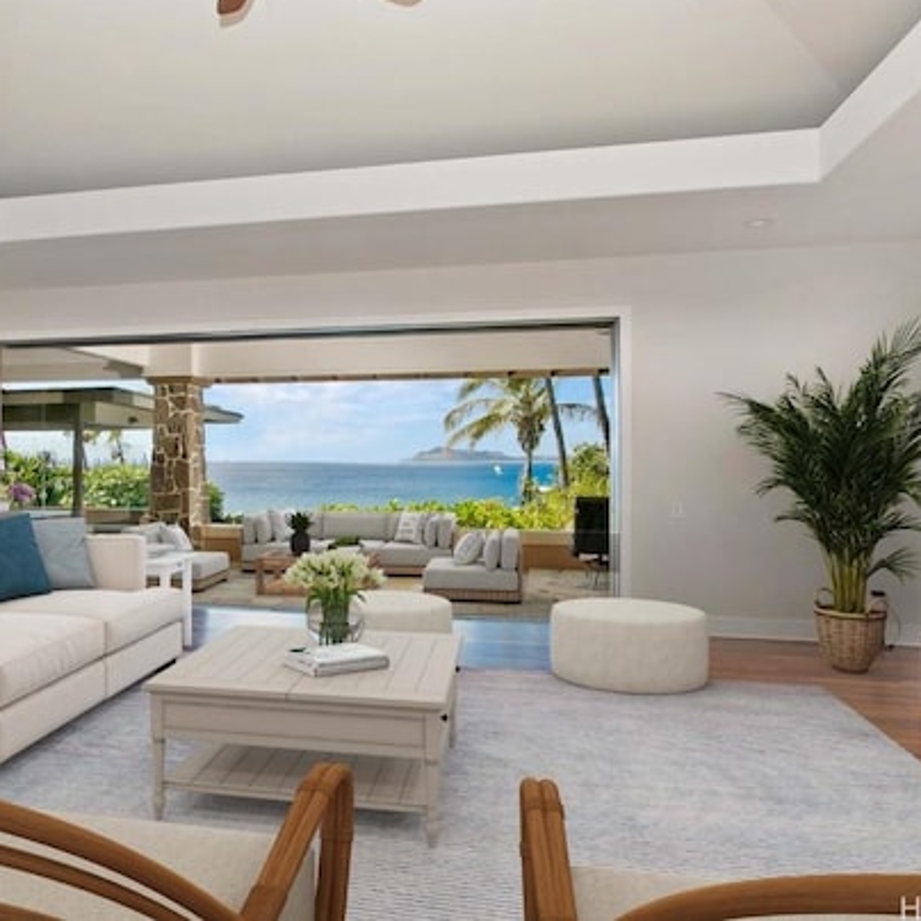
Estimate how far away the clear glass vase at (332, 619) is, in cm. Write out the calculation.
Endpoints: (305, 621), (364, 621)
Actual span: about 22.8 cm
Span in pixels = 364 - 305 = 59 px
Focal length: about 800 px
Distance = focal length * actual span / span in pixels = 800 * 22.8 / 59 = 309.2 cm
